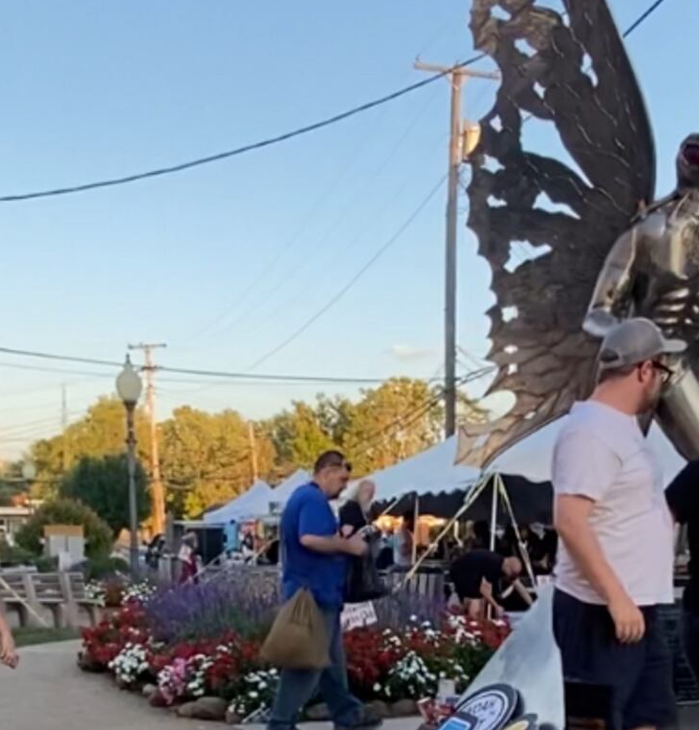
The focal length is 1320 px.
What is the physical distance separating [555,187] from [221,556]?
17.4 metres

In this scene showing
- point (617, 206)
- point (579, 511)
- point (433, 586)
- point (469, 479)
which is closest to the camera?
point (579, 511)

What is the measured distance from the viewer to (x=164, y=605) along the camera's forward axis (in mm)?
10820

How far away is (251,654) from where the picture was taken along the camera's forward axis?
8.81 meters

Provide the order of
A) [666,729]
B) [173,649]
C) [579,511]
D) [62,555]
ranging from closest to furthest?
[579,511], [666,729], [173,649], [62,555]

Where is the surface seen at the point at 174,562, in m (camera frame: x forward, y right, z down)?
(26.01, -3.39, 3.83)

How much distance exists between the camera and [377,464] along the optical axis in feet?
170

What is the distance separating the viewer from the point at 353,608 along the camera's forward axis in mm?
8396

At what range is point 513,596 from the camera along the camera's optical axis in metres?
13.5

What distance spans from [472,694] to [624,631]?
1900 millimetres

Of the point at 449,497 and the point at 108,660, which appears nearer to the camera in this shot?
the point at 108,660

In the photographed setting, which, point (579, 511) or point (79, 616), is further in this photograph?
point (79, 616)

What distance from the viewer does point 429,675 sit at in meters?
8.55

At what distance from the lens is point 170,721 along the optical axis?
8.43 metres

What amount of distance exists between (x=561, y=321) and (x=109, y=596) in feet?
29.6

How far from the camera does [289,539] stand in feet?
23.4

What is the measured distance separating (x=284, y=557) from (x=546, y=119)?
268 centimetres

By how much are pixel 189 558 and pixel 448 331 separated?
21.6 feet

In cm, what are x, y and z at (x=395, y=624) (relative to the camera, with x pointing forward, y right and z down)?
(946, 33, 184)

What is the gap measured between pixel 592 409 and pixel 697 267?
81.5 inches

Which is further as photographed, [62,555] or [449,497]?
[62,555]

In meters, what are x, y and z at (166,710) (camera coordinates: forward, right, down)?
(8.92, -1.21, 2.29)

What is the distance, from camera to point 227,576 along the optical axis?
40.2 ft
